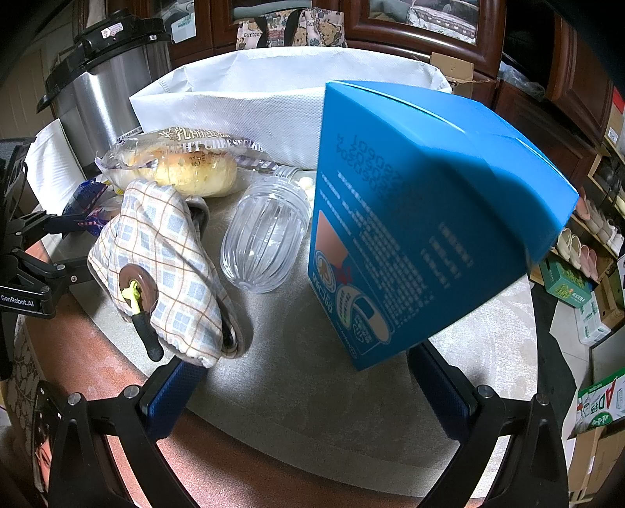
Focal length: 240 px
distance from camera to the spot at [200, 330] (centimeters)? Approximately 8.5 centimeters
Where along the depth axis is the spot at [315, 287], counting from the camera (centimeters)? Approximately 12.6 centimeters
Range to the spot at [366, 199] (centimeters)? Approximately 5.4 centimeters
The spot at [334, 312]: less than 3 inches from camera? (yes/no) No
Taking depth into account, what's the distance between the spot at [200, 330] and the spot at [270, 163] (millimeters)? Approximately 128 millimeters
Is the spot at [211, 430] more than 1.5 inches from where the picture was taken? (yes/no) Yes
